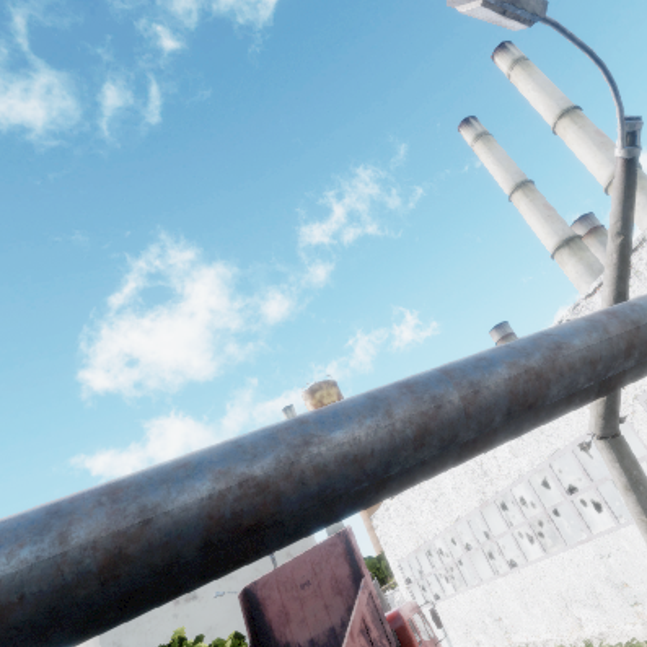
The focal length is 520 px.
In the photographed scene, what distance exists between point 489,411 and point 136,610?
2671 mm

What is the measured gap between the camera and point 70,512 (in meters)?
2.94

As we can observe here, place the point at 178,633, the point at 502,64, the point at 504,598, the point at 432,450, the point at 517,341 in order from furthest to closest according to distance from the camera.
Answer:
1. the point at 178,633
2. the point at 502,64
3. the point at 504,598
4. the point at 517,341
5. the point at 432,450

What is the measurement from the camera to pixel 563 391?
406 cm

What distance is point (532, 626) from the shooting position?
19099 millimetres

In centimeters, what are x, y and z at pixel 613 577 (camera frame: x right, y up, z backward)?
(838, -726, -1472)

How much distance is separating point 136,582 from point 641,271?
12108 mm

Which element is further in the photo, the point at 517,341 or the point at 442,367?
the point at 517,341

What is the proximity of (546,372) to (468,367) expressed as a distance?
666mm

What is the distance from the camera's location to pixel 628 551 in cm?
1395

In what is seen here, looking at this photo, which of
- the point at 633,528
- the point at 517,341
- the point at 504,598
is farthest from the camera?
the point at 504,598

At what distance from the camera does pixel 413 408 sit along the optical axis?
3.55 m

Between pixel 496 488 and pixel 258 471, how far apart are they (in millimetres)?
17960

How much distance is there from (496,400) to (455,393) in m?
0.34

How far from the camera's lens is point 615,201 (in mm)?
5597

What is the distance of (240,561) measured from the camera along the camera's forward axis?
156 inches

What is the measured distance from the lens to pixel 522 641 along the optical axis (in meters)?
19.9

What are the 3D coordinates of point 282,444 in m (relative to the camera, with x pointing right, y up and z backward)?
(-0.22, -0.71, -3.28)

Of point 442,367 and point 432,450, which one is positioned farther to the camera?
point 442,367

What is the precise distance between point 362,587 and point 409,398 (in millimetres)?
9877

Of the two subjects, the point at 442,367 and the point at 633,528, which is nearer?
the point at 442,367

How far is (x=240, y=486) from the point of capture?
3.11 metres

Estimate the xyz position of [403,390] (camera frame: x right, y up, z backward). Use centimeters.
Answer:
(58, -45, -365)
